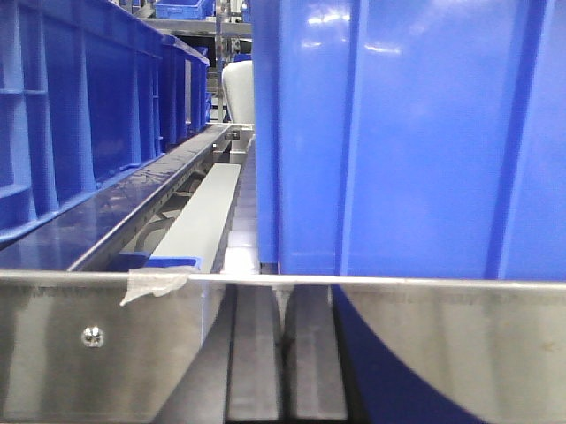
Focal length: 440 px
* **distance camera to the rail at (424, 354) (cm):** 20.3
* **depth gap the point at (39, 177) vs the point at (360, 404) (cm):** 21.0
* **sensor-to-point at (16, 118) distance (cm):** 25.3
